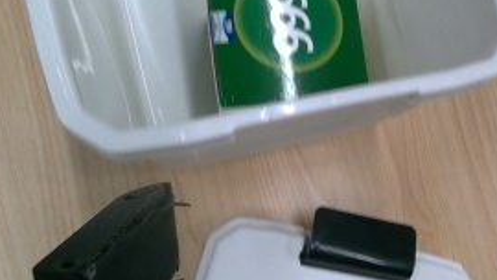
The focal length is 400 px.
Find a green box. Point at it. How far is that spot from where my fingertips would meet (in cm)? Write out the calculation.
Where the fingertips would meet: at (341, 210), depth ≈ 11.2 cm
Green box: at (282, 0), depth ≈ 19.2 cm
Ahead = object depth - fingertip depth = 19.2 - 11.2 = 8.0 cm
Right of the fingertips ≈ -2.2 cm
Down from the fingertips ≈ -9.5 cm
Total distance = sqrt(ahead^2 + right^2 + down^2) = sqrt(8.0^2 + (-2.2)^2 + (-9.5)^2) = 12.6 cm
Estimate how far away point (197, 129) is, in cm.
12.6
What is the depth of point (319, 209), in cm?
23.6
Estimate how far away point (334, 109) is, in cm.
14.9
